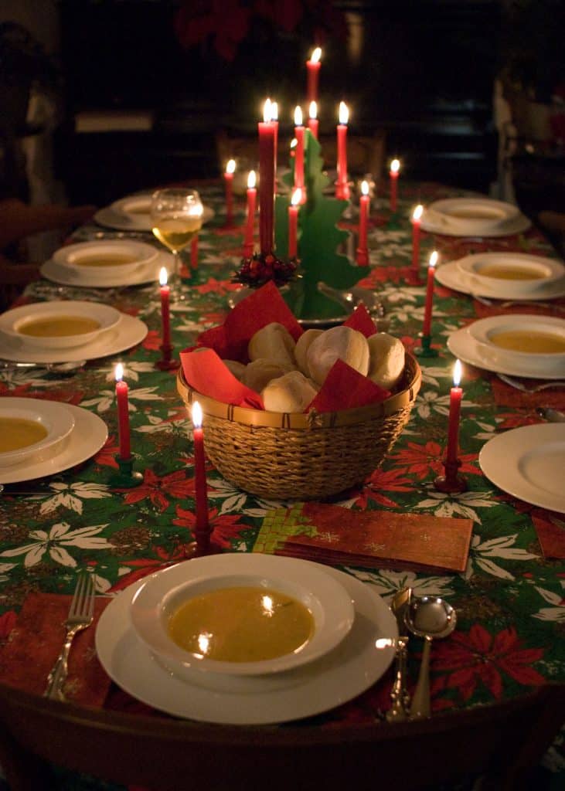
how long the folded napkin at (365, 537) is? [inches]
8.9
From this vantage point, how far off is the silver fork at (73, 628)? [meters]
1.424
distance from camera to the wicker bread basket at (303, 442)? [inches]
62.1
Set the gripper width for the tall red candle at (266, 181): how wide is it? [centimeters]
1.9
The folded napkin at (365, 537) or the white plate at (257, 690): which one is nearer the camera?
white plate
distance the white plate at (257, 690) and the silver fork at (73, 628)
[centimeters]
21.8
